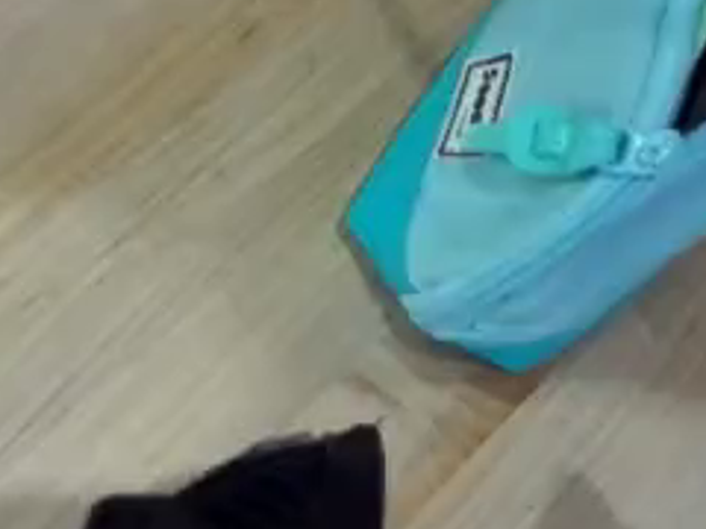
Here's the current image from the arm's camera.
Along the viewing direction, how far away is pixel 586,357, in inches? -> 13.6
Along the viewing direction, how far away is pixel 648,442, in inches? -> 13.5
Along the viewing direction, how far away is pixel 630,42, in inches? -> 10.8
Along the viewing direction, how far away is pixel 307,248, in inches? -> 13.1
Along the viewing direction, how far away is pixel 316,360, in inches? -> 12.7
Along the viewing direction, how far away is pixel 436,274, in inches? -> 11.7
